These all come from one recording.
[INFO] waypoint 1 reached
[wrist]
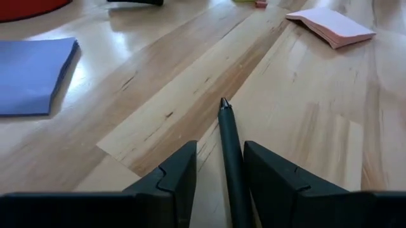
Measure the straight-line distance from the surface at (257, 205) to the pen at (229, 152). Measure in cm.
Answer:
3.0
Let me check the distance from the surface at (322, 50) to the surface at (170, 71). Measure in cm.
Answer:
15.6
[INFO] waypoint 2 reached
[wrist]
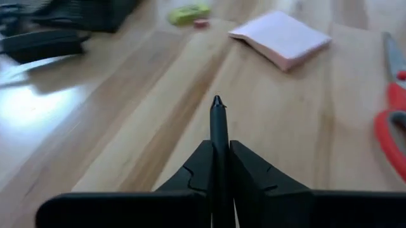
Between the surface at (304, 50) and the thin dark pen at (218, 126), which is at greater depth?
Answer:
surface at (304, 50)
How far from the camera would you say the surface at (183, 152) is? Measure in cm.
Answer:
13.7
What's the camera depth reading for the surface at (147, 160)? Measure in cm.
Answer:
13.3
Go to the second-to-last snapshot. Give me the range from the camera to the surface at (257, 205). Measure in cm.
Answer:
8.8
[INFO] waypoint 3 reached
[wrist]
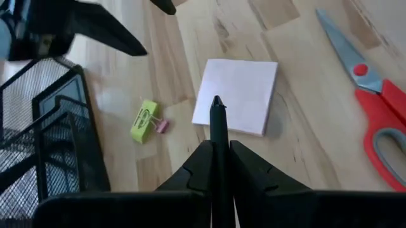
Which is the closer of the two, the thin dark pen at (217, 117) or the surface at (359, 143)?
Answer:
thin dark pen at (217, 117)
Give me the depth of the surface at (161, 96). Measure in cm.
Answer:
24.7
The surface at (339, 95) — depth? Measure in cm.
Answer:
17.7
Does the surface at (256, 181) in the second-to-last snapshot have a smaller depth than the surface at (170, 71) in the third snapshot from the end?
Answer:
Yes.
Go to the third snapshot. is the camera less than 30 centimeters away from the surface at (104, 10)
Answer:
Yes.
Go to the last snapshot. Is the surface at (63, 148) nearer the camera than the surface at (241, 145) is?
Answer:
No.
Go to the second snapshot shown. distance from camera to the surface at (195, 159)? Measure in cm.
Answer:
8.1
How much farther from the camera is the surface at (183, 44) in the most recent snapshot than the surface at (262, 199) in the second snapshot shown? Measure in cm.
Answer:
20.1
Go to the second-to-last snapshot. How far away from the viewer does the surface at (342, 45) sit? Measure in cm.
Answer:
21.0
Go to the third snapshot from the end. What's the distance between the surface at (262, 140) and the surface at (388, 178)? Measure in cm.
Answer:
7.5
